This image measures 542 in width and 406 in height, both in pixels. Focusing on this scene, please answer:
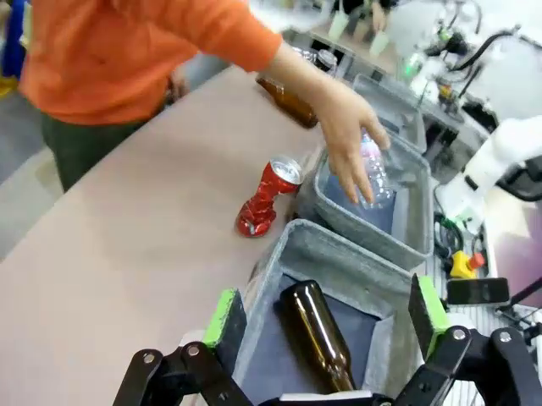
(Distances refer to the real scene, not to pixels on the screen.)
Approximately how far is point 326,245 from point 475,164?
27.24 inches

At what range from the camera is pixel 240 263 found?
0.427 m

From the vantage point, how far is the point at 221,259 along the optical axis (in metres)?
0.421

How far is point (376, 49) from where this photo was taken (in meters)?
1.662

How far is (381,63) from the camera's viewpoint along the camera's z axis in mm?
1636

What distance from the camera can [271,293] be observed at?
397mm

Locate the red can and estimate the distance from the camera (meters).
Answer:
(267,196), 0.408 meters

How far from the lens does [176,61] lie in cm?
52.3

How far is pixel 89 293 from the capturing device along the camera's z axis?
325 mm

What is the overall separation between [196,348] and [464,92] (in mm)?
2439

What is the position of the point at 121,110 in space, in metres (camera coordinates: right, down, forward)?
(-0.287, -0.187, 0.520)

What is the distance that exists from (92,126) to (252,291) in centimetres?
43.6

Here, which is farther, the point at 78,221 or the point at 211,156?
the point at 211,156

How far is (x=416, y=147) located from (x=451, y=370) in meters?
0.665

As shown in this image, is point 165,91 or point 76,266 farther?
point 165,91

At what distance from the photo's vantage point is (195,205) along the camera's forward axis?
463 millimetres

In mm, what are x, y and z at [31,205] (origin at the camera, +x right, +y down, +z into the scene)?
(-1184, -9, 1191)

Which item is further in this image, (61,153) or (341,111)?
(61,153)
